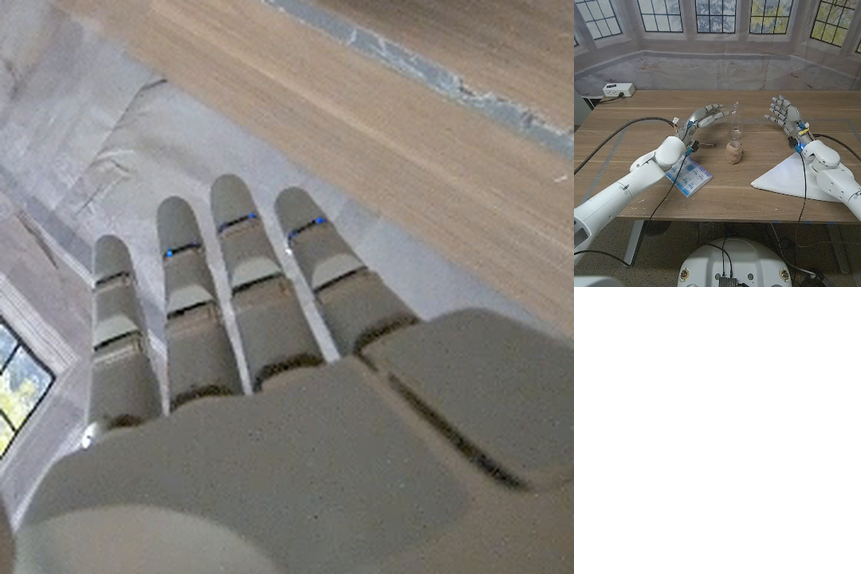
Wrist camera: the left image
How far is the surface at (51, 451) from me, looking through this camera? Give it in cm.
50.1 cm

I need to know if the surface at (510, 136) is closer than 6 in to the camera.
No

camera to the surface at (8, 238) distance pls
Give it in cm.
53.5 cm

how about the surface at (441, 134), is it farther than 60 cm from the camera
No

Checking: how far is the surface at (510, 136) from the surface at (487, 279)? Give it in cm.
23.4 cm

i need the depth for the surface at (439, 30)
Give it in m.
0.215 m

